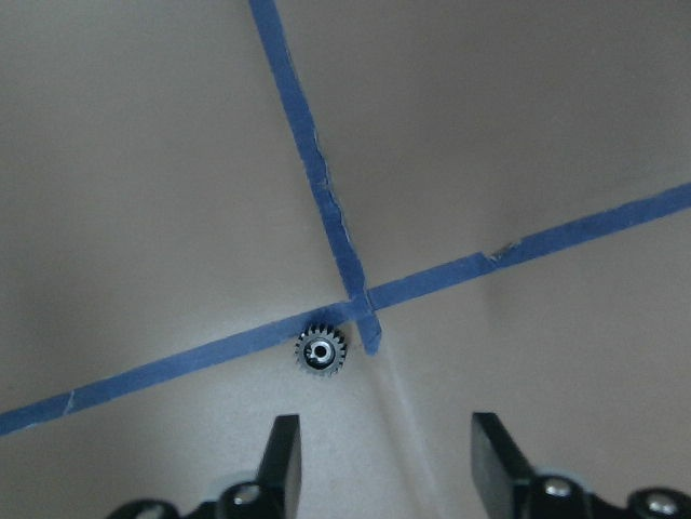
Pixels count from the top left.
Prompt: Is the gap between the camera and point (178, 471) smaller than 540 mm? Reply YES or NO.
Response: YES.

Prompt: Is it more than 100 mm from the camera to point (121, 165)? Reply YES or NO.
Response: YES.

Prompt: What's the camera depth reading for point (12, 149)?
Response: 215 mm.

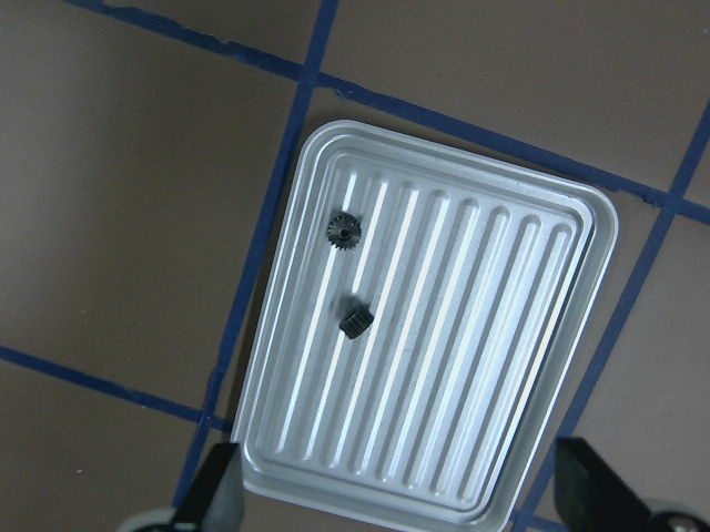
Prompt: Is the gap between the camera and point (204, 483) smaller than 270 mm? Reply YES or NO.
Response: YES.

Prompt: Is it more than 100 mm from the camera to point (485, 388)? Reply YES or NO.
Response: YES.

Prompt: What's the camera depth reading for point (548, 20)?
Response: 300 mm.

